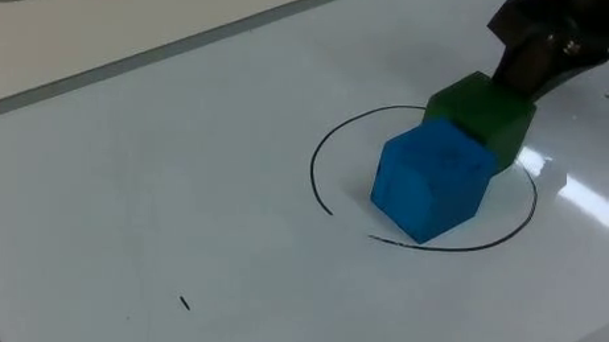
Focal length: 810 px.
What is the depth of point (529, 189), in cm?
54.5
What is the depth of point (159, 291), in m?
0.488
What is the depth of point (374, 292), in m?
0.487
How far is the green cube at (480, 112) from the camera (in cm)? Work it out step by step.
Physical size ≈ 6.1 cm
Edges: (447, 89), (522, 142)
Size in the image = √((522 - 447)² + (142 - 89)²) = 92 px
Distance = focal length × physical size / size in the image = 810 × 6.1 / 92 = 53.7 cm
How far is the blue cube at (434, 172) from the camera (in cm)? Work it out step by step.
Physical size ≈ 6.6 cm
Edges: (397, 225), (462, 133)
Size in the image = √((462 - 397)² + (225 - 133)²) = 113 px
Distance = focal length × physical size / size in the image = 810 × 6.6 / 113 = 47.3 cm
